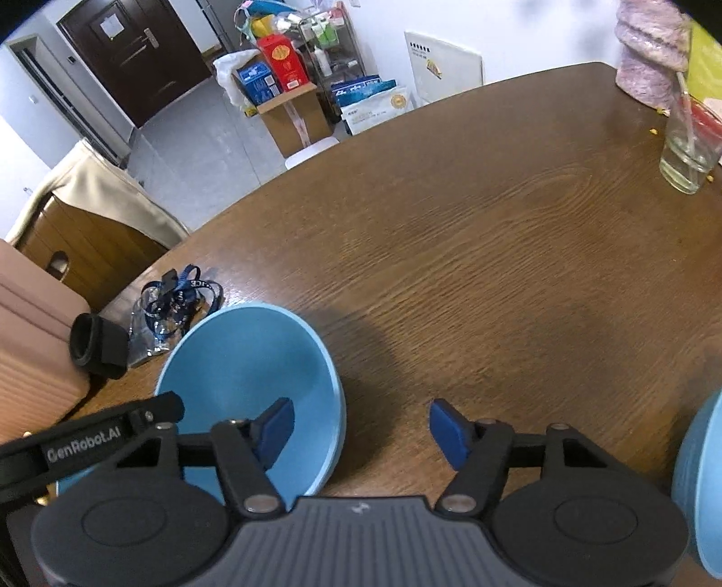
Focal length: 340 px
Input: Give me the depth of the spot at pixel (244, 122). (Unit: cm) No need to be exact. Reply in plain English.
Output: The camera sees the spot at pixel (244, 122) at a depth of 207 cm.
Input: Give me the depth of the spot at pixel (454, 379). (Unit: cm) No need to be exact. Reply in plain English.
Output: The camera sees the spot at pixel (454, 379) at a depth of 24 cm.
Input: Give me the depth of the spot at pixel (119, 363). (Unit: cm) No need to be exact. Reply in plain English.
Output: The camera sees the spot at pixel (119, 363) at a depth of 33 cm.
